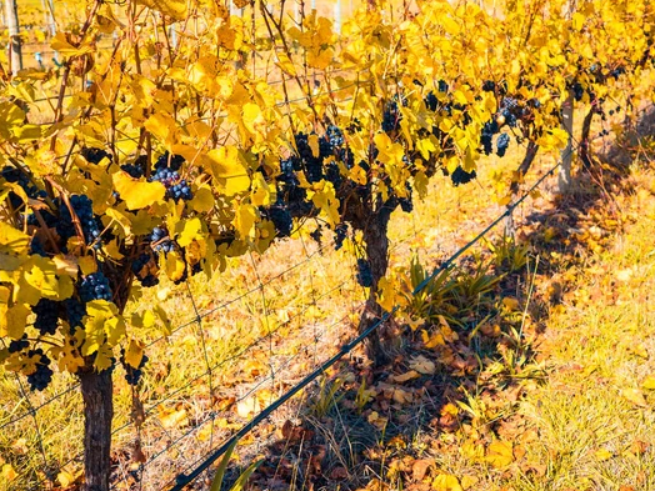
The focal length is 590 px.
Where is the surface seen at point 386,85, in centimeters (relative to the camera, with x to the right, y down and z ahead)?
(23, -61, 226)

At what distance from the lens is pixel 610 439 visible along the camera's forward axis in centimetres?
248

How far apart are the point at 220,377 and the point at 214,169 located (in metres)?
1.90

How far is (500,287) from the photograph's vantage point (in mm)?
3700

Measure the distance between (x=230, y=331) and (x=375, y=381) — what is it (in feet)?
2.81

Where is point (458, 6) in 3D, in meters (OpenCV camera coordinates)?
(0.64, -1.17, 2.90)

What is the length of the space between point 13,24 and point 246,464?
5662 millimetres

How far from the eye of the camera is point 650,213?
451 centimetres

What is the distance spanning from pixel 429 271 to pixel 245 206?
256 centimetres

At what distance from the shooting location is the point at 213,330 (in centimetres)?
328

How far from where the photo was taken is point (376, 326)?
280 centimetres

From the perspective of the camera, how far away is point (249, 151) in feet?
5.39

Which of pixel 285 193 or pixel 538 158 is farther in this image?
pixel 538 158

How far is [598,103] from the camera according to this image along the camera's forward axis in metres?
4.46

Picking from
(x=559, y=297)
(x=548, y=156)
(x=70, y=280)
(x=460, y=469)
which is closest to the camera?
(x=70, y=280)

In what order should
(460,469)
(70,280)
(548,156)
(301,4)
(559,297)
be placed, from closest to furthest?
(70,280) → (301,4) → (460,469) → (559,297) → (548,156)

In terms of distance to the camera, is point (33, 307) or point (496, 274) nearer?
point (33, 307)

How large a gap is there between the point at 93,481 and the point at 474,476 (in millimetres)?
1418

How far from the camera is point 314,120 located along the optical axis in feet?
6.96

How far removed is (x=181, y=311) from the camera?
3.49 meters

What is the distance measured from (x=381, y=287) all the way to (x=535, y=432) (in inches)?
36.2

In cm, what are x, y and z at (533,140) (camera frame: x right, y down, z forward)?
(128, -65, 368)

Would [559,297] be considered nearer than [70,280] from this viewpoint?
No
